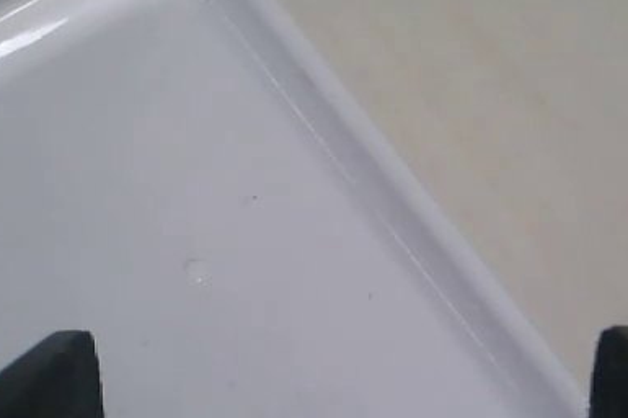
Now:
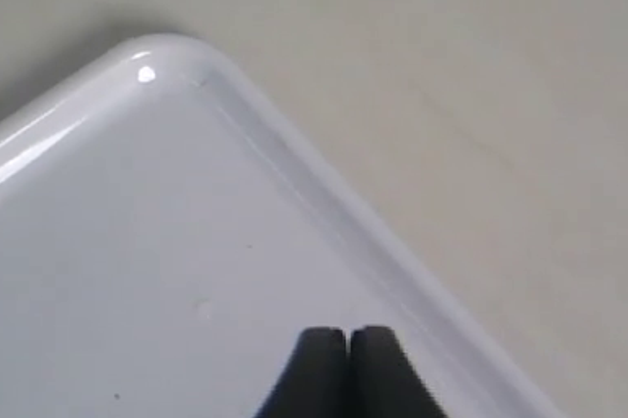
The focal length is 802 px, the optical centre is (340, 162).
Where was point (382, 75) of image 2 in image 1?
[428, 7]
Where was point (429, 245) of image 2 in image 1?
[467, 215]
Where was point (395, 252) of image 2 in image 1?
[427, 220]
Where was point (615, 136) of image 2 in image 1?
out of view
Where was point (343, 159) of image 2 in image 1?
[374, 102]
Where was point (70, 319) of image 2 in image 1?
[28, 265]
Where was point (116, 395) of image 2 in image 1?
hidden
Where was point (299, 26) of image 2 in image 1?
out of view
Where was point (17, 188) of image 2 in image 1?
out of view
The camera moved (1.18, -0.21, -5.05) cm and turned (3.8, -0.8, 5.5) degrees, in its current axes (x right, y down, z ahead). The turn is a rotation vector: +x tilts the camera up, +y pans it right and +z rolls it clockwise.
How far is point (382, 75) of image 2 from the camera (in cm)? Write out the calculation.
Same point in image 1: (428, 7)
Lens distortion: small
Corrected for the turn = (428, 7) rotated by (-3.8, 0.8, -5.5) degrees = (426, 53)
Parallax in x = 426 - 382 = 44 px
Pixels from centre = 426 - 340 = 86 px
Depth = (focal length * move right - pixels from centre * move ahead) / parallax = (802 * 1.18 - 86 * (-5.05)) / 44 = (946.36 - (-434.3)) / 44 = 1380.66 / 44 = 31.4 cm
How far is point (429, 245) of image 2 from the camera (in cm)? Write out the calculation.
Same point in image 1: (467, 215)
Lens distortion: small
Corrected for the turn = (467, 215) rotated by (-3.8, 0.8, -5.5) degrees = (486, 256)
Parallax in x = 486 - 429 = 57 px
Pixels from centre = 486 - 340 = 146 px
Depth = (focal length * move right - pixels from centre * move ahead) / parallax = (802 * 1.18 - 146 * (-5.05)) / 57 = (946.36 - (-737.3)) / 57 = 1683.66 / 57 = 29.5 cm
